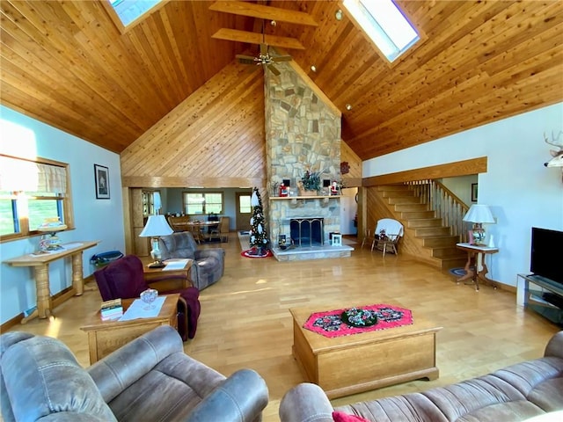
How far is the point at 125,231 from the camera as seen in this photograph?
646cm

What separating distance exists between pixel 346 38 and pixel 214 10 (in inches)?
89.0

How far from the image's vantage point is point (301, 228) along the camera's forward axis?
670 centimetres

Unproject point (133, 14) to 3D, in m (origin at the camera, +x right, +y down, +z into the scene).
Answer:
(-1.93, -2.57, 3.34)

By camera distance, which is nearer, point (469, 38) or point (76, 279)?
point (469, 38)

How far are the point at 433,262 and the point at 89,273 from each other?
6.95 m

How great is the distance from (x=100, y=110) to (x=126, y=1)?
1936 millimetres

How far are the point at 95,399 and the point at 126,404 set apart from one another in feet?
1.79

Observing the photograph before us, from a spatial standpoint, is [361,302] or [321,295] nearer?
[361,302]

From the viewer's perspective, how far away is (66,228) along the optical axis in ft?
13.4

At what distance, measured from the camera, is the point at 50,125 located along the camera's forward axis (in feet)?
12.9

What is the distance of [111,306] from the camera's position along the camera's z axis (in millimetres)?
2105

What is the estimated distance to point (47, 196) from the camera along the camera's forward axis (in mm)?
3967

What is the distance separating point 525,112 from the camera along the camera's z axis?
364 centimetres

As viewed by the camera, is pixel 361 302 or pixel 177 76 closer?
pixel 361 302

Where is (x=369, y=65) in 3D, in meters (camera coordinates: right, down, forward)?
(1.60, -2.63, 4.62)

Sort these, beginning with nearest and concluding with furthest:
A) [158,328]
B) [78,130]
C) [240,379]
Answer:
[240,379]
[158,328]
[78,130]

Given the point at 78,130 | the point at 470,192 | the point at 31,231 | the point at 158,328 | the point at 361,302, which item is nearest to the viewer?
the point at 158,328

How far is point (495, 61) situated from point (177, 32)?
15.2 feet

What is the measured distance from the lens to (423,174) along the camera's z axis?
5.56 metres

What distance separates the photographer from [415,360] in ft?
6.65

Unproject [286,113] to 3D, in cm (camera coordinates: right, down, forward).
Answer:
(12, -242, 638)

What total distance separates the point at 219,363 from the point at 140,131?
5.78 m
